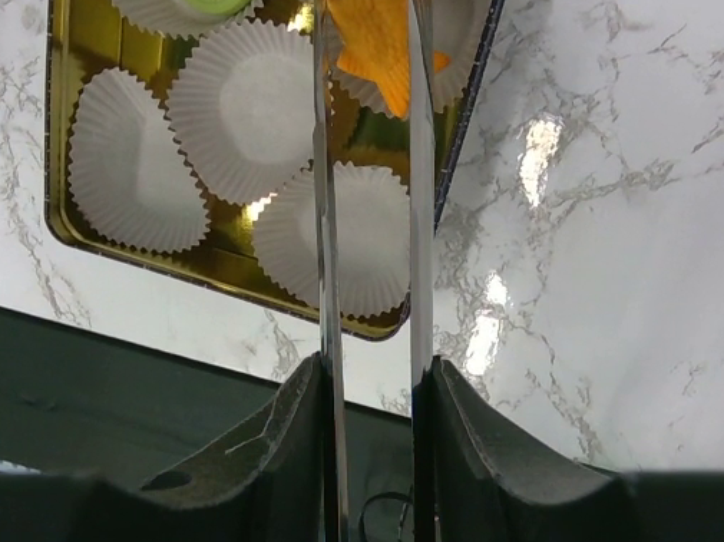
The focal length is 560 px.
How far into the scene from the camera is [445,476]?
9.4 cm

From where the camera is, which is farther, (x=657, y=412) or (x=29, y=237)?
(x=29, y=237)

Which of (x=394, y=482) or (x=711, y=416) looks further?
(x=394, y=482)

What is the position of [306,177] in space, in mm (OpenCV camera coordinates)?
(-24, -41, 248)

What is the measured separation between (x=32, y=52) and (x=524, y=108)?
24.7 cm

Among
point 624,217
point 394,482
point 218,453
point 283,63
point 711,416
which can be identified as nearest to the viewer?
point 218,453

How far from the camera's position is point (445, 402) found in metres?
0.108

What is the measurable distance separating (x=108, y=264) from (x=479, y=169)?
8.46 inches

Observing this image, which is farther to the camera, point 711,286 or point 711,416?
point 711,416

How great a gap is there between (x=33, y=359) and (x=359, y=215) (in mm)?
245

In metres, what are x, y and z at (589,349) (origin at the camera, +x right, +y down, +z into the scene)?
(0.118, 0.040, 0.284)

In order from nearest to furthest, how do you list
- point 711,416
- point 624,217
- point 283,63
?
point 283,63, point 624,217, point 711,416

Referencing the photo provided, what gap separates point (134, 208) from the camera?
0.286 m

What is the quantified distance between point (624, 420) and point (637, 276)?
8.3cm

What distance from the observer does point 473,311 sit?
11.42 inches

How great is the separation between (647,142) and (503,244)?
0.078 meters

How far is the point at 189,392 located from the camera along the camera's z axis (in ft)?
1.121

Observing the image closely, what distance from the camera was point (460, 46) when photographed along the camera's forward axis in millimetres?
221

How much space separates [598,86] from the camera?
0.244 m

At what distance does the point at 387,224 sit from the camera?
251 millimetres

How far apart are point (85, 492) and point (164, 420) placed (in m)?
0.345

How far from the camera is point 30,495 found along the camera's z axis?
0.034 m

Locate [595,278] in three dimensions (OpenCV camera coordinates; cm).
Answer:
(11.5, 0.4, 27.1)
